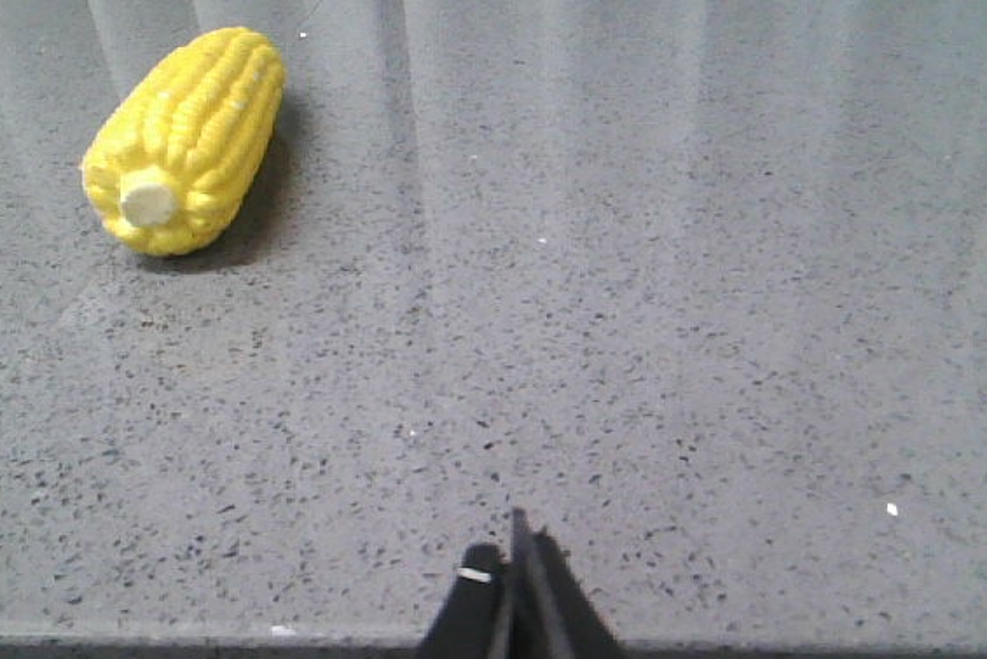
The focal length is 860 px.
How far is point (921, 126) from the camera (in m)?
0.369
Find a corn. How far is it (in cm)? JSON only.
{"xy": [186, 138], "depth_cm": 26.9}
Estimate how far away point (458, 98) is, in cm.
41.8
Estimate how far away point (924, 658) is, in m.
0.163
